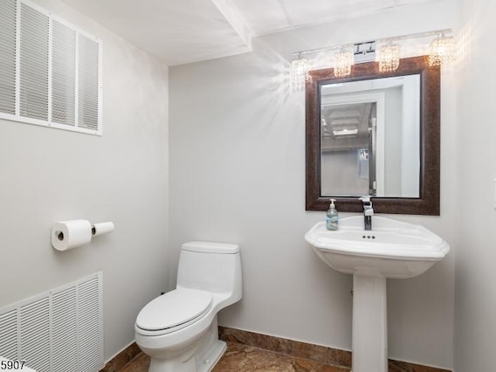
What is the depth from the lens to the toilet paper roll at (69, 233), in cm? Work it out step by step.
Edge pixels: (50, 235), (92, 235)
Physical size across the view ≈ 20.7 cm
Size in the image = 92 - 50 = 42 px
Focal length ≈ 260 px
Distance = focal length · physical size / size in the image = 260 · 20.7 / 42 = 128.1 cm
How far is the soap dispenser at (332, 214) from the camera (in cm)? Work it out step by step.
Edge pixels: (332, 198), (331, 230)
Physical size across the view ≈ 19.5 cm
Size in the image = √((332 - 331)² + (230 - 198)²) = 32 px
Distance = focal length · physical size / size in the image = 260 · 19.5 / 32 = 158.4 cm
